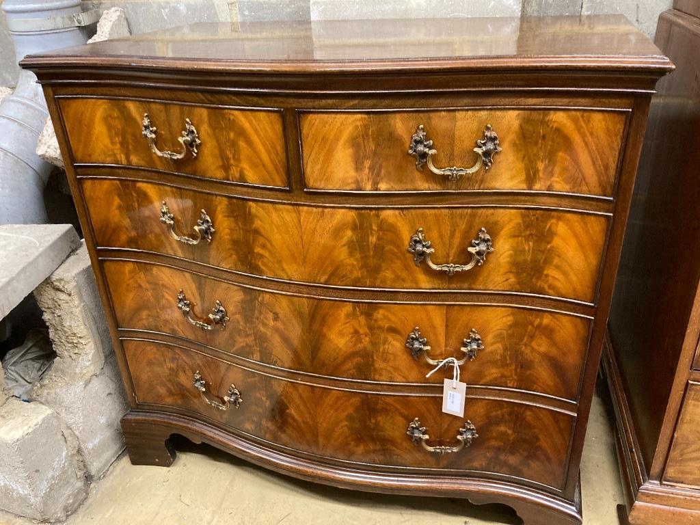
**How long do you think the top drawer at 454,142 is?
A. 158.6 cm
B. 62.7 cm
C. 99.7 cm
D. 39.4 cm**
D

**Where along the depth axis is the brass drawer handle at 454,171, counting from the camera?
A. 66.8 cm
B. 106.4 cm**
B

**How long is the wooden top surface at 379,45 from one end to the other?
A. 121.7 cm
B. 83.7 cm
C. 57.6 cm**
B

